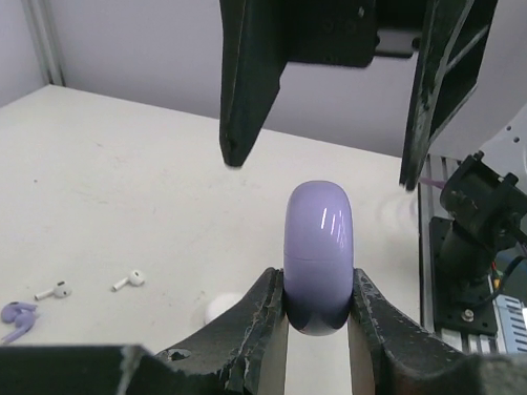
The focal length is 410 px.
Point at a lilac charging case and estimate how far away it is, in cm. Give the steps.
Position in the image: (318, 248)
Edges: (318, 181), (318, 335)
Span in pixels = 335 - 181 = 154 px
Physical span ~ 4.5 cm
Distance = focal length * physical span / span in pixels = 410 * 4.5 / 154 = 12.0 cm
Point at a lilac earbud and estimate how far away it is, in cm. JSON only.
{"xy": [18, 315], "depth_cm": 37.6}
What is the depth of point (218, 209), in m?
0.55
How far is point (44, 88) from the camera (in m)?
0.75
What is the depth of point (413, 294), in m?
0.48
